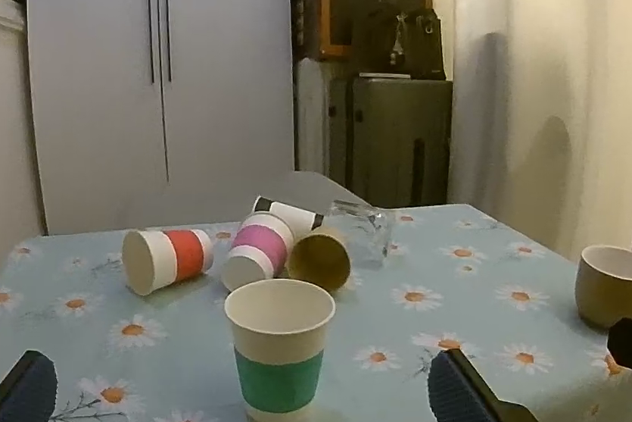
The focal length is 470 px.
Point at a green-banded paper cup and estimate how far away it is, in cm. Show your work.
Pixel: (278, 318)
Edge pixels: (274, 279), (302, 417)
Size in pixels = √((302 - 274)² + (417 - 279)²) = 141 px
Actual size ≈ 10.4 cm
Distance = focal length · actual size / size in pixels = 470 · 10.4 / 141 = 34.7 cm
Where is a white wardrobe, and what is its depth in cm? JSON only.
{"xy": [160, 79], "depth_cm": 165.4}
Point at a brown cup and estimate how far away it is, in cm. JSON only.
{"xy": [614, 280], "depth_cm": 35.7}
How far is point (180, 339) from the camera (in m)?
0.435
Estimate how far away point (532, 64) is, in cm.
100.4
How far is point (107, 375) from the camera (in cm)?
38.0
